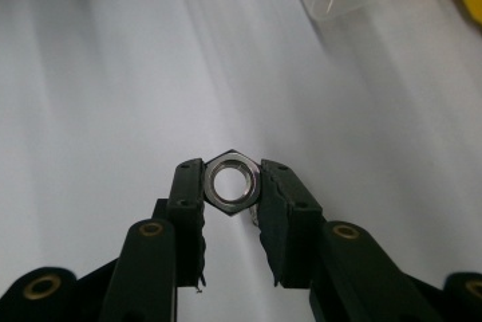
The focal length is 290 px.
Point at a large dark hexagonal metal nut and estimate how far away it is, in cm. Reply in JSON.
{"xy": [232, 160], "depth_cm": 9.7}
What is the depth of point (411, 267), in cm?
13.9
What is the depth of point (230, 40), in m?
0.18
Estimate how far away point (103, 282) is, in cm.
6.3
